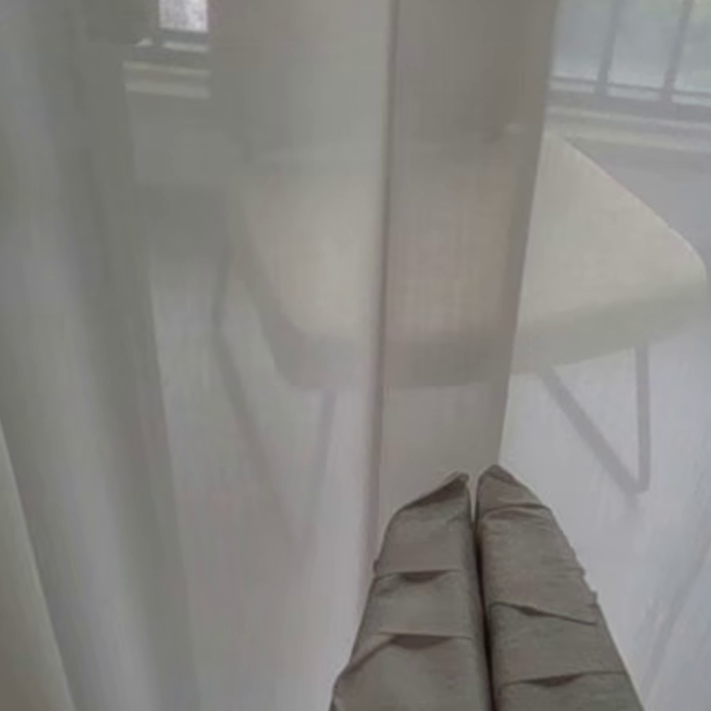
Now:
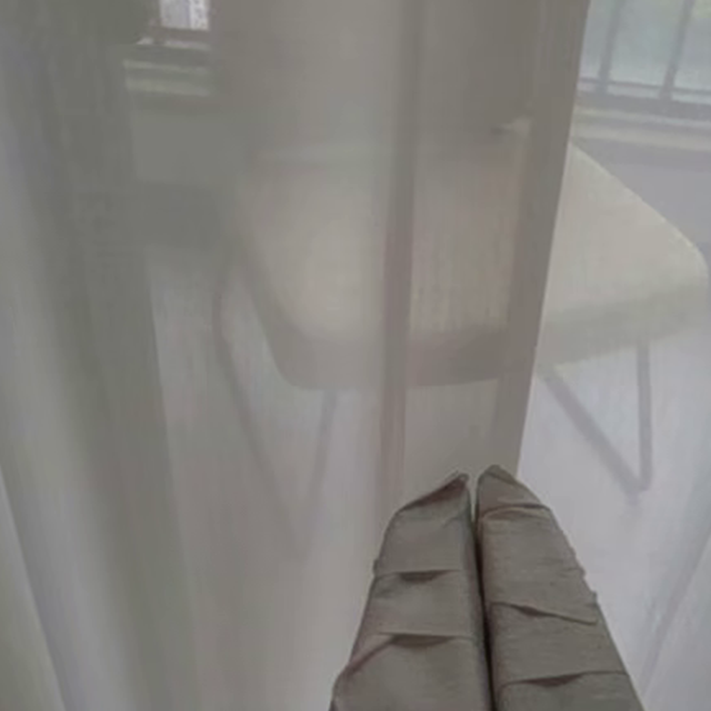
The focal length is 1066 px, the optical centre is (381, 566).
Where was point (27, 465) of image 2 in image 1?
[28, 466]
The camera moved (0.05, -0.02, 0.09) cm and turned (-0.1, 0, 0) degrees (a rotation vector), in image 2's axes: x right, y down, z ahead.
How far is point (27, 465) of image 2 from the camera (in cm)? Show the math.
Same point in image 1: (28, 466)
Lens distortion: small
Without the rotation = (28, 466) rotated by (0.1, 0, 0) degrees = (28, 464)
Disparity in x = 28 - 27 = 1 px, too small to triangulate
Estimated depth ≈ 48.5 cm
